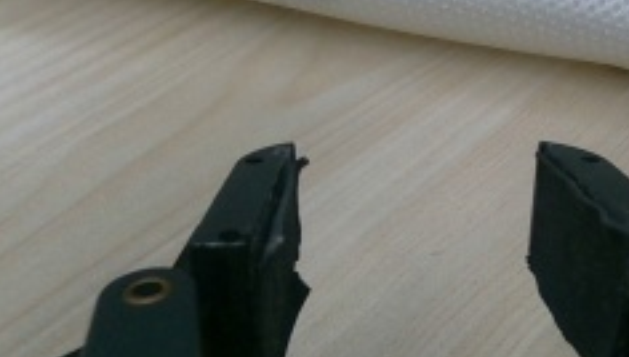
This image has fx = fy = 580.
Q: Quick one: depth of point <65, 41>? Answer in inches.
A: From the lens, point <65, 41> is about 8.0 in away.
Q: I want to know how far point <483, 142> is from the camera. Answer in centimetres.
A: Point <483, 142> lies at roughly 18.3 cm from the camera.
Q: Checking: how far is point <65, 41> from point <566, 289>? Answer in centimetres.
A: The distance from point <65, 41> to point <566, 289> is 18.3 cm.
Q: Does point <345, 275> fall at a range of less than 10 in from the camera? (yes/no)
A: Yes.
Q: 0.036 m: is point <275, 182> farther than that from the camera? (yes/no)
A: Yes.
